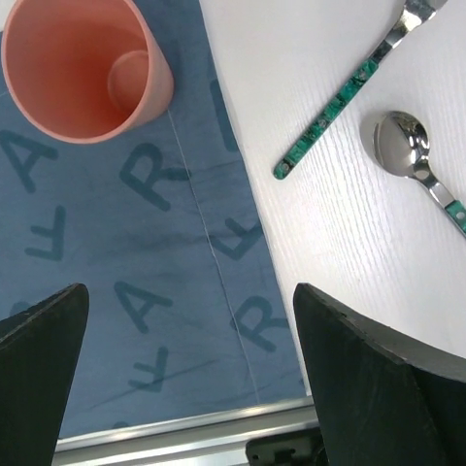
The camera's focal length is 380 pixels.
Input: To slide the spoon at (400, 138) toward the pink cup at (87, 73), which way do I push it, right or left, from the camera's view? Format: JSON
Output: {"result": "left"}
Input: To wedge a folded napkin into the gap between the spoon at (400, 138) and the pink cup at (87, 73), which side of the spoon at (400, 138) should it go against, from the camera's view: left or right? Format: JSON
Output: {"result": "left"}
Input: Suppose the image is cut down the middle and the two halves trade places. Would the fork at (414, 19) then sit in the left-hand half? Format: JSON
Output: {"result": "yes"}
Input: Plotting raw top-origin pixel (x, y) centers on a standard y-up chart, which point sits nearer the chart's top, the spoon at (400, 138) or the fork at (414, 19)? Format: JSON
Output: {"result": "the spoon"}
